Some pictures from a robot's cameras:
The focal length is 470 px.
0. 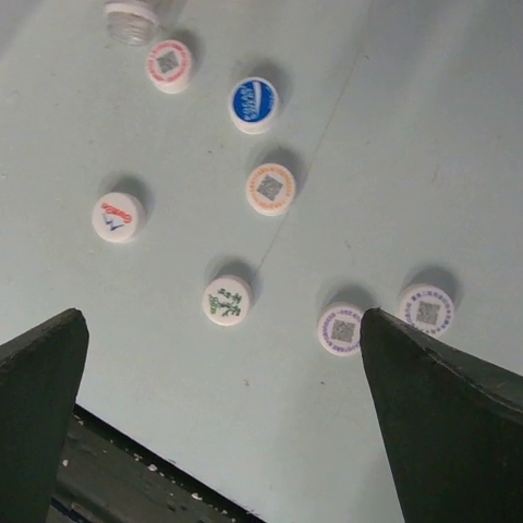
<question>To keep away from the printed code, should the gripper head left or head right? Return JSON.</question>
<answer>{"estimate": "left"}</answer>
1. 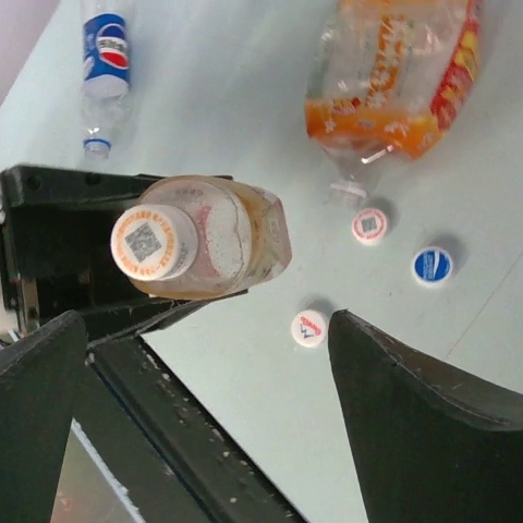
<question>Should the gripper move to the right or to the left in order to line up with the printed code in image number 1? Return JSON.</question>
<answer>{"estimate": "left"}</answer>
